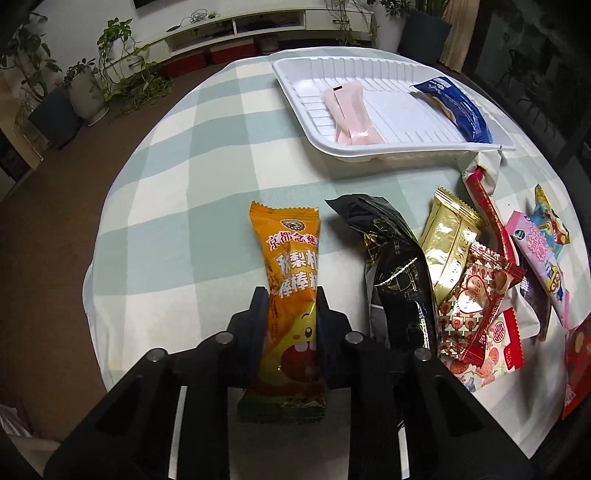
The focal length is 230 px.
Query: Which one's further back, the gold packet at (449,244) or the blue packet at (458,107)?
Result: the blue packet
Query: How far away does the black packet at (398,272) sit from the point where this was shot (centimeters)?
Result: 10.3cm
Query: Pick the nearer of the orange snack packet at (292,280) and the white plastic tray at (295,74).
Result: the orange snack packet
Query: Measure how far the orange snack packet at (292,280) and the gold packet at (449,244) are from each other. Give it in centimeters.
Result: 10.6cm
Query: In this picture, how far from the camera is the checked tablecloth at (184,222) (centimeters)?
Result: 14.9cm
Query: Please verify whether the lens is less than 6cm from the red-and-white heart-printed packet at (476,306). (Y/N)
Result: N
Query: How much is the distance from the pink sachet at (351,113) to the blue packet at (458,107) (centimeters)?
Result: 14.9cm
